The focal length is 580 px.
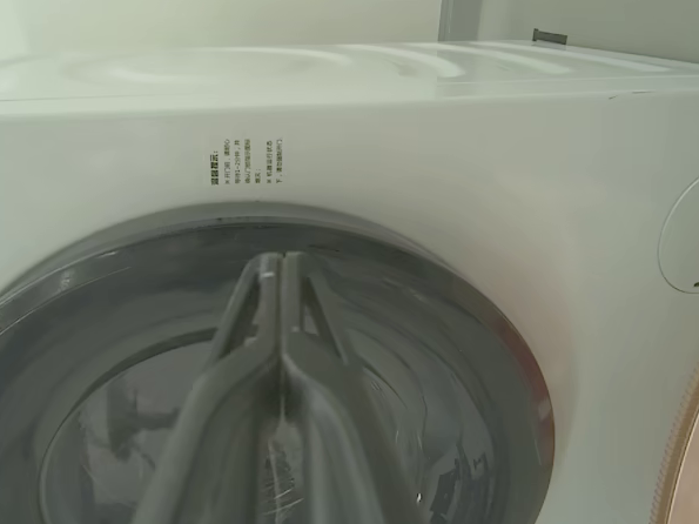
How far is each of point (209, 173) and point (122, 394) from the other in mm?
177

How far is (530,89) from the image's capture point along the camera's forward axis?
0.41 m

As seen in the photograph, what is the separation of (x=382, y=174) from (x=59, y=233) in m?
0.22

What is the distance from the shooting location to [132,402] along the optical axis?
42.5 cm

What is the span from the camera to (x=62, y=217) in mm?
363

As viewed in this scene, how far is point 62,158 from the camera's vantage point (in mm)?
351

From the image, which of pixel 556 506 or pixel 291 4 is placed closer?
pixel 556 506

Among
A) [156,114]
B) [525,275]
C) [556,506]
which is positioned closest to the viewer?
[156,114]

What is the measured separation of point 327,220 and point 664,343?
0.32 meters

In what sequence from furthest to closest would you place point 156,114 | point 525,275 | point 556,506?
1. point 556,506
2. point 525,275
3. point 156,114

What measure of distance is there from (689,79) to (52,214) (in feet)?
1.54

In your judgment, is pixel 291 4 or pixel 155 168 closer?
pixel 155 168

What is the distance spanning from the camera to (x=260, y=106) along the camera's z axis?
36.4 centimetres

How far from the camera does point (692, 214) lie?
1.513 feet

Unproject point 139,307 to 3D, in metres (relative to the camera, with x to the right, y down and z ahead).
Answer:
(-0.138, 0.030, 0.374)

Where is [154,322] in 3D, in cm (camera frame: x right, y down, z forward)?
(-13.1, 4.1, 38.5)

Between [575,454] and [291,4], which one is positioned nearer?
[575,454]

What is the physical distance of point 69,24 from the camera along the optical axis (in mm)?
818

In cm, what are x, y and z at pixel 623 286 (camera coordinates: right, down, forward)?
(21.4, 1.9, 47.3)

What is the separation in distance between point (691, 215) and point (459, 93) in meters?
0.21

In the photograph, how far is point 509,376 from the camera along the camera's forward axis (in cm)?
43.7

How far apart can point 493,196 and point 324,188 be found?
0.401 feet

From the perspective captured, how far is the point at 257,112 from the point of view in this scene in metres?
0.36
